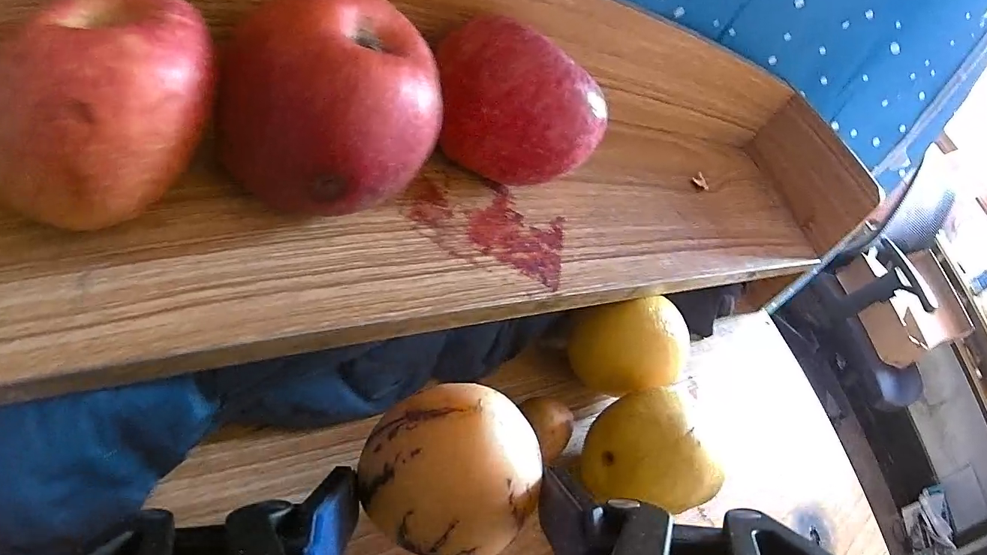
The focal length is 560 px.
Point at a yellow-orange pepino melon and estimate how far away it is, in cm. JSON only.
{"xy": [449, 475], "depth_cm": 12.3}
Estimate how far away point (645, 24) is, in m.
0.221
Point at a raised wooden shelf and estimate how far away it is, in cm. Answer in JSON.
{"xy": [219, 276], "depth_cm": 13.8}
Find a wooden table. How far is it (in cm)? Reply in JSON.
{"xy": [264, 472], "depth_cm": 18.2}
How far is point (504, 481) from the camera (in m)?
0.125
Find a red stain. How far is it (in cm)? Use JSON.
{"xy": [504, 231], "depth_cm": 19.4}
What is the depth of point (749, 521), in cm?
8.5
